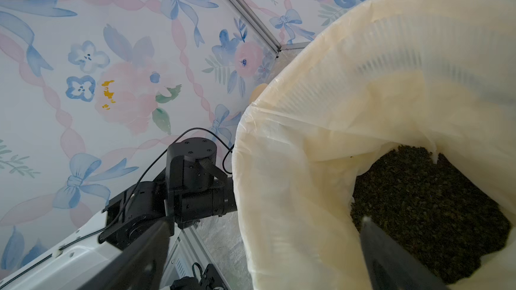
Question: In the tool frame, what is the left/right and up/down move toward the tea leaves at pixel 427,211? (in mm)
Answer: Right by 240 mm, down by 163 mm

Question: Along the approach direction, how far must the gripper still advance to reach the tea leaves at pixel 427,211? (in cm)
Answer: Roughly 15.0 cm

